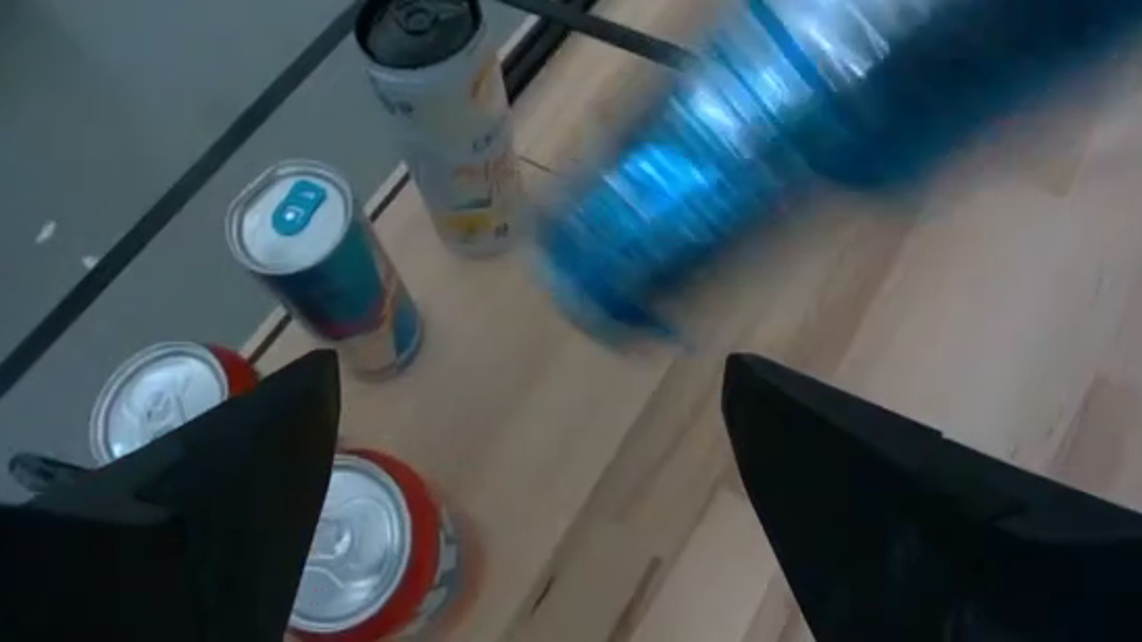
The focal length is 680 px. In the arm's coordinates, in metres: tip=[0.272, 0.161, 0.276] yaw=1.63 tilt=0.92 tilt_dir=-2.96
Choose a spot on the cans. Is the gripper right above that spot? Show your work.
Cans: at (328, 278)
Going straight down, the gripper lands at: (594, 598)
Gap right in the image: about -0.091 m
Gap up in the image: about 0.098 m
Image right, in the arm's axes = (cos(yaw), sin(yaw)) = (cos(1.63), sin(1.63)) = (-0.059, 0.998)
Image up, in the arm's axes = (-sin(yaw), cos(yaw)) = (-0.998, -0.059)
Move = gap right * image right + gap up * image up = -0.091 * (-0.059, 0.998) + 0.098 * (-0.998, -0.059) = (-0.092, -0.097) m
Goal = tip + move = (0.272, 0.161) + (-0.092, -0.097) = (0.180, 0.064) m
Distance to move = sqrt((-0.092)^2 + (-0.097)^2) = 0.134 m
Lined up (within 0.02 m)? 0.134 >= 0.02, so no
